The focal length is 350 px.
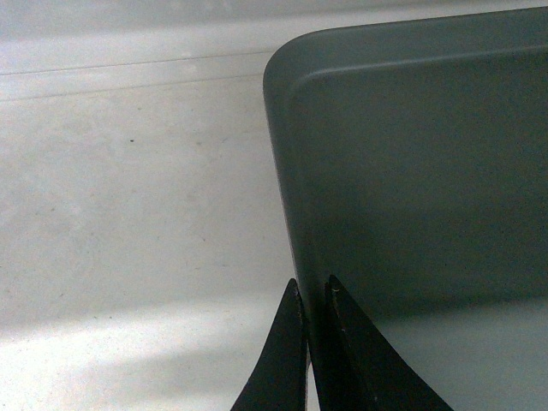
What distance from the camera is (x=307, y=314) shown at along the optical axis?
0.298 ft

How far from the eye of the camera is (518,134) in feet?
0.46

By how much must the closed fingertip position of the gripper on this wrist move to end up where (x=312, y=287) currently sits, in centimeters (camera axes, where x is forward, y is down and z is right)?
(0.1, -0.1, 0.1)

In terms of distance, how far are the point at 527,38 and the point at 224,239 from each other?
0.19 metres

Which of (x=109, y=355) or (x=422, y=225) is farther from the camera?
(x=109, y=355)

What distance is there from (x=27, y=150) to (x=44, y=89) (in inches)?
2.63

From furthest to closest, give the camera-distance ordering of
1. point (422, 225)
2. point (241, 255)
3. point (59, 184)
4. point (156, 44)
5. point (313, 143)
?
point (156, 44) > point (59, 184) > point (241, 255) > point (313, 143) > point (422, 225)

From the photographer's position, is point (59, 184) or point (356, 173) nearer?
point (356, 173)

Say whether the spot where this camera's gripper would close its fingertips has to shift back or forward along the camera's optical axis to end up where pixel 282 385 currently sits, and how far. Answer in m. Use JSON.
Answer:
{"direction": "back", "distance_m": 0.037}

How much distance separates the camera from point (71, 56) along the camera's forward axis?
11.11 inches

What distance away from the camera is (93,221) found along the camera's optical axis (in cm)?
22.7

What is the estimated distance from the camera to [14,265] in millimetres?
209

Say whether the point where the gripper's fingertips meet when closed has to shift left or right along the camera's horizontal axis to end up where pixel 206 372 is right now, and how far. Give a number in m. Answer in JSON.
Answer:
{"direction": "left", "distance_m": 0.045}

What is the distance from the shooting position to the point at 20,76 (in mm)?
289

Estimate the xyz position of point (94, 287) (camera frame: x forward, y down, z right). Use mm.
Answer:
(200, 43, -107)

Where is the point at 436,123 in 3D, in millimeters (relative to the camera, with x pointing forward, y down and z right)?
(141, -37, 64)

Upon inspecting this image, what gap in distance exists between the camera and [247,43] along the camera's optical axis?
297 mm

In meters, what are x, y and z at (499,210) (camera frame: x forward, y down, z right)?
(0.119, -0.001, 0.077)

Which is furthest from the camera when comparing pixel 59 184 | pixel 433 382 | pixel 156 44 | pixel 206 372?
pixel 156 44

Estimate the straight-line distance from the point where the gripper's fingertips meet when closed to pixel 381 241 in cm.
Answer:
3.1

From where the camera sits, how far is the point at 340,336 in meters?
0.08

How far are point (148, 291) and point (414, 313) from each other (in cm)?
15.1

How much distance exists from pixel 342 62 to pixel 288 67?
0.03 meters

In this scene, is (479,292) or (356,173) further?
(356,173)

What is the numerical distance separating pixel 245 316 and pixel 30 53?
0.27m

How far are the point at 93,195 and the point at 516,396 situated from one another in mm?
251

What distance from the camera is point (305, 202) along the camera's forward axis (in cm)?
12.3
